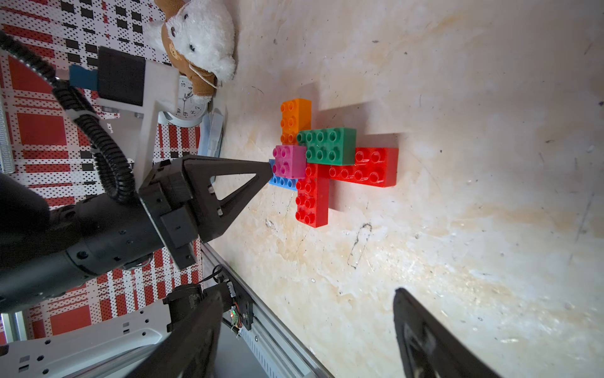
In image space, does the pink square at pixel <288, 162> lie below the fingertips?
no

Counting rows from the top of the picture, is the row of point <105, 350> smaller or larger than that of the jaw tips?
larger

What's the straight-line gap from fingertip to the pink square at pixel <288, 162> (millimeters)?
approximately 142 millimeters

